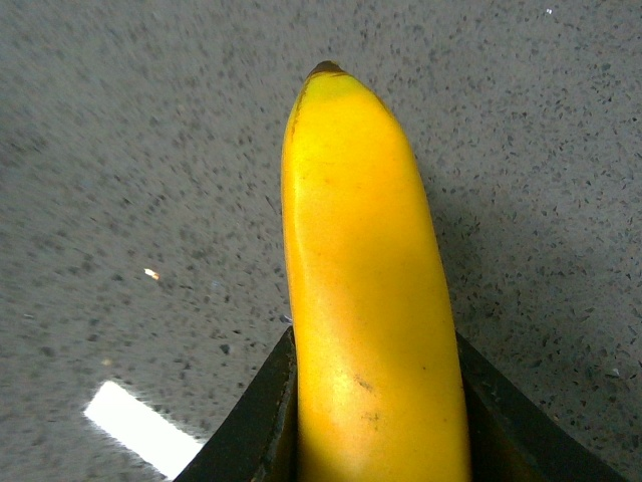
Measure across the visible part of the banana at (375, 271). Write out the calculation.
Physical span ≈ 3.1 cm
Edges: (288, 277), (442, 268)
Span in pixels = √((442 - 288)² + (277 - 268)²) = 154 px
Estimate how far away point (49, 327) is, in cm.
14.3
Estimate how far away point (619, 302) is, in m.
0.14
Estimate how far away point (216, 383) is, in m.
0.13
